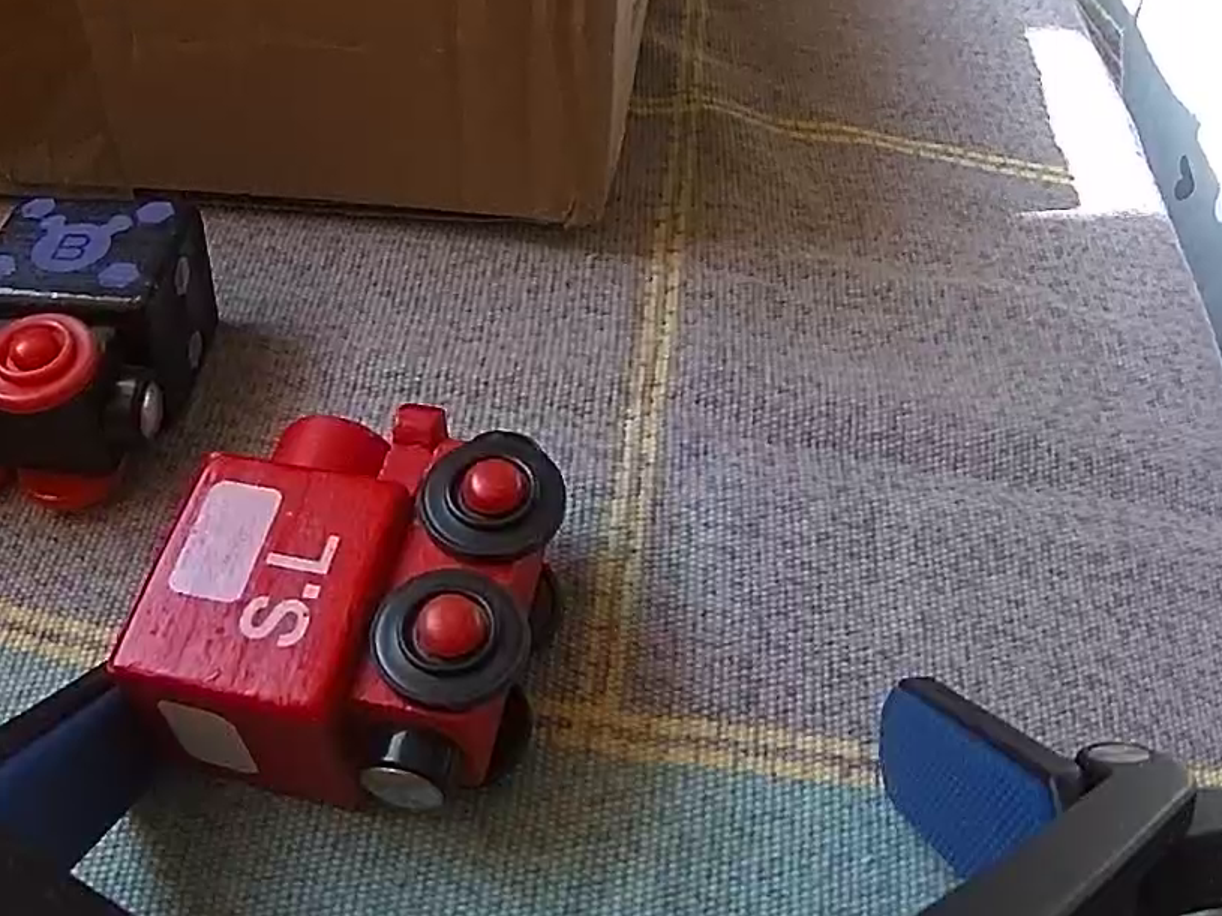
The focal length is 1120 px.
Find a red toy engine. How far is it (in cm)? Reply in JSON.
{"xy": [339, 616], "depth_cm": 13.1}
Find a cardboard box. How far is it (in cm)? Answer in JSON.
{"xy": [299, 21], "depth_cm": 18.3}
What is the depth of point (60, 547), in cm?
17.0
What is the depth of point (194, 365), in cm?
19.0
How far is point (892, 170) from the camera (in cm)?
24.2
